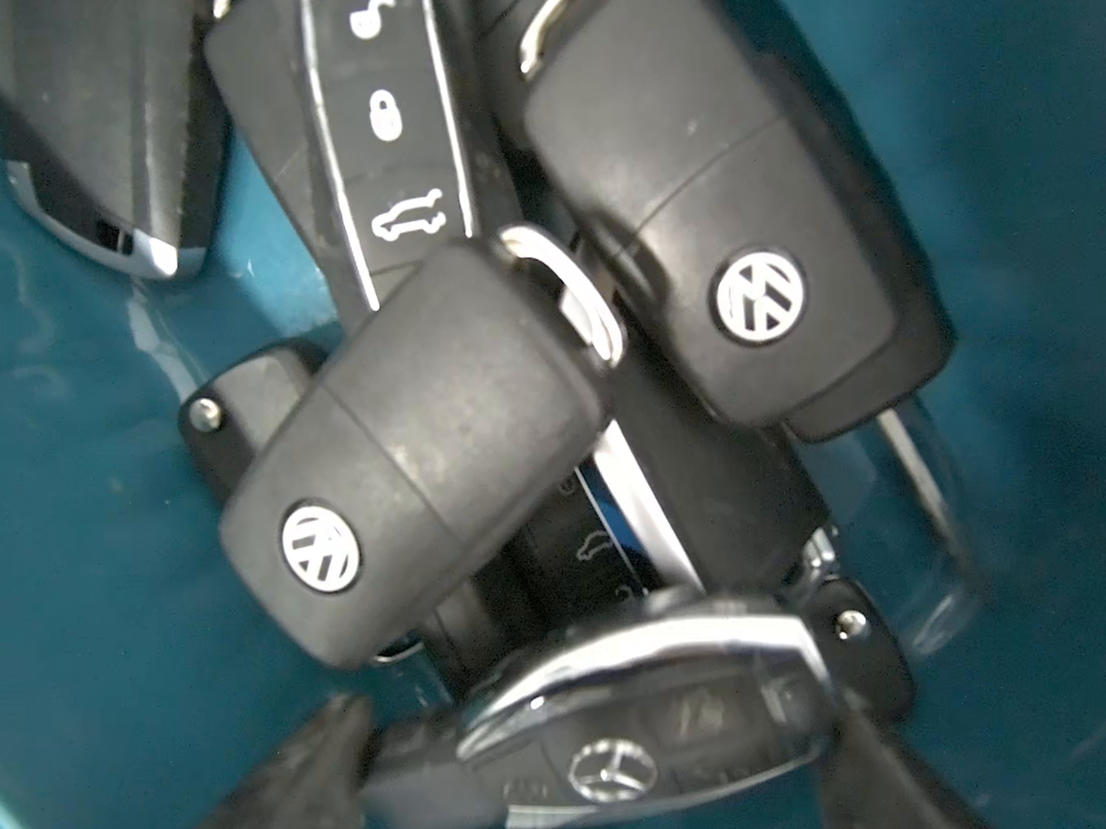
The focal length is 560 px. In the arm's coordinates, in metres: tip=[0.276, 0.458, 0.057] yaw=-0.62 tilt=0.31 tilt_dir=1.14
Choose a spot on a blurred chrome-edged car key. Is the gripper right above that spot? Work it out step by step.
Blurred chrome-edged car key: at (611, 764)
Going straight down, the gripper lands at: (591, 728)
Offset right in the picture ≈ 0.003 m
Offset up in the picture ≈ 0.006 m (measured in the arm's xy plane; from this camera angle, the point appears below the landing spot)
Picture right, in the arm's axes = (cos(yaw), sin(yaw)) = (cos(-0.62), sin(-0.62)) = (0.814, -0.581)
Picture up, in the arm's axes = (-sin(yaw), cos(yaw)) = (0.581, 0.814)
Move = offset right · picture right + offset up · picture up = 0.003 · (0.814, -0.581) + 0.006 · (0.581, 0.814) = (0.006, 0.003) m
Target = tip + move = (0.276, 0.458) + (0.006, 0.003) = (0.282, 0.461) m
Length of the move = √(0.006² + 0.003²) = 0.007 m
Lined up (within 0.02 m)? 0.007 < 0.02, so yes
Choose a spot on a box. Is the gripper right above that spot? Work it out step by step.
Box: at (1102, 259)
Going straight down, the gripper lands at: (591, 728)
Offset right in the picture ≈ 0.073 m
Offset up in the picture ≈ 0.073 m
Picture right, in the arm's axes = (cos(yaw), sin(yaw)) = (cos(-0.62), sin(-0.62)) = (0.814, -0.581)
Picture up, in the arm's axes = (-sin(yaw), cos(yaw)) = (0.581, 0.814)
Move = offset right · picture right + offset up · picture up = 0.073 · (0.814, -0.581) + 0.073 · (0.581, 0.814) = (0.102, 0.017) m
Target = tip + move = (0.276, 0.458) + (0.102, 0.017) = (0.378, 0.475) m
Length of the move = √(0.102² + 0.017²) = 0.103 m
Lined up (within 0.02 m)? 0.103 ≥ 0.02, so no
